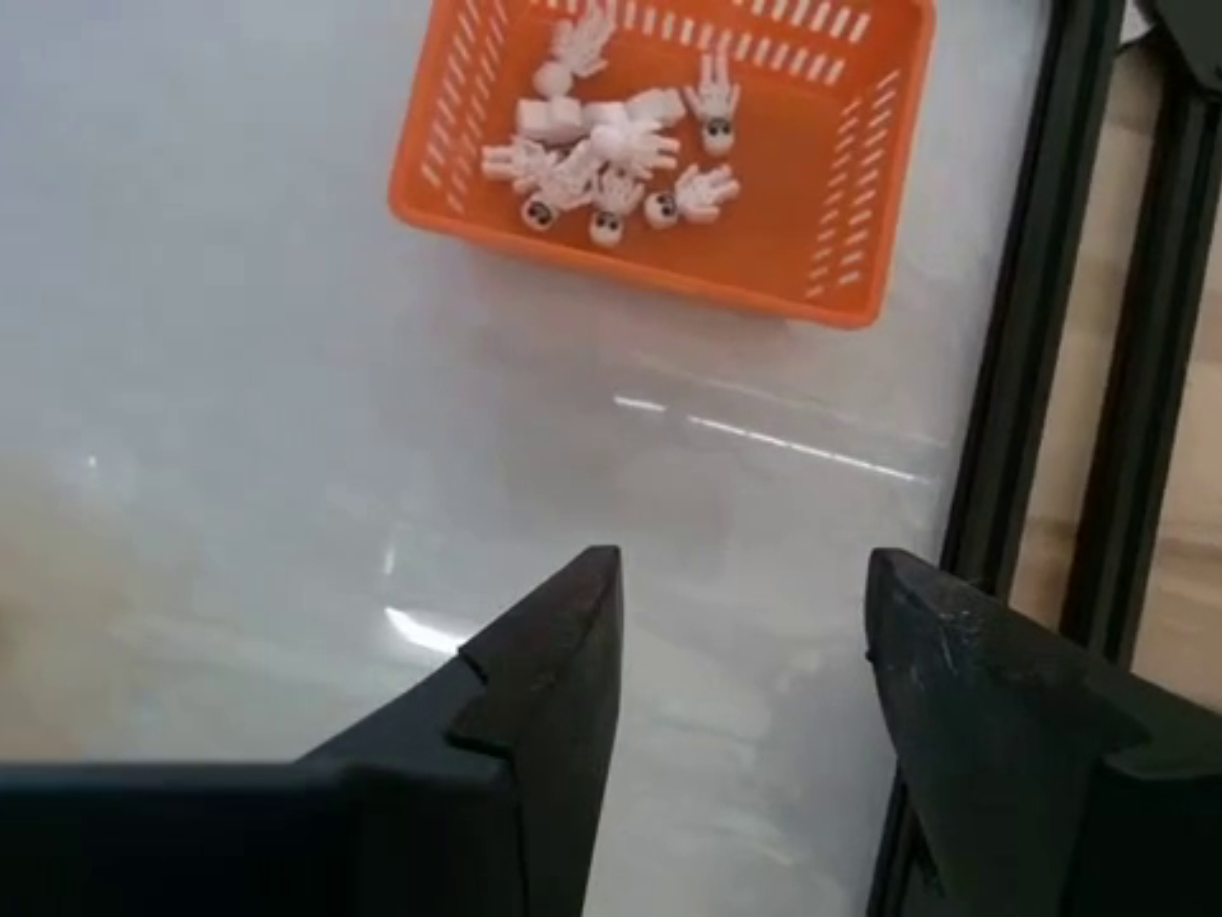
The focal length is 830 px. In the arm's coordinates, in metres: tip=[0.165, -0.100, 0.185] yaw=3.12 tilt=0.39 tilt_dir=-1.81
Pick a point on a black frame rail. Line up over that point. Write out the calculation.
Black frame rail: pixel (1027, 383)
Going straight down, the gripper lands at: (668, 516)
Error right in the image ≈ 0.135 m
Error up in the image ≈ 0.050 m
Image right, in the arm's axes = (cos(yaw), sin(yaw)) = (cos(3.12), sin(3.12)) = (-1.000, 0.022)
Image up, in the arm's axes = (-sin(yaw), cos(yaw)) = (-0.022, -1.000)
Move = error right × image right + error up × image up = 0.135 × (-1.000, 0.022) + 0.050 × (-0.022, -1.000) = (-0.136, -0.047) m
Target = tip + move = (0.165, -0.100) + (-0.136, -0.047) = (0.029, -0.147) m
Distance to move = √((-0.136)² + (-0.047)²) = 0.144 m
Lined up before the move (within 0.02 m)? 0.144 ≥ 0.02, so no
